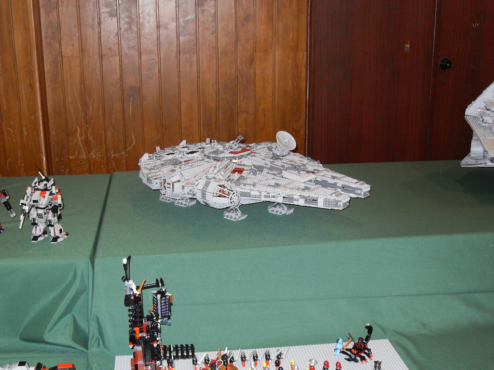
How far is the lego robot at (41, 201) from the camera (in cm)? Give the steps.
Edge pixels: (39, 169), (51, 242)
Physical size ≈ 20.5 cm
Apparent size = √((51 − 39)² + (242 − 169)²) = 74 px
Focal length ≈ 600 px
Depth = focal length × physical size ÷ apparent size = 600 × 20.5 ÷ 74 = 166.2 cm
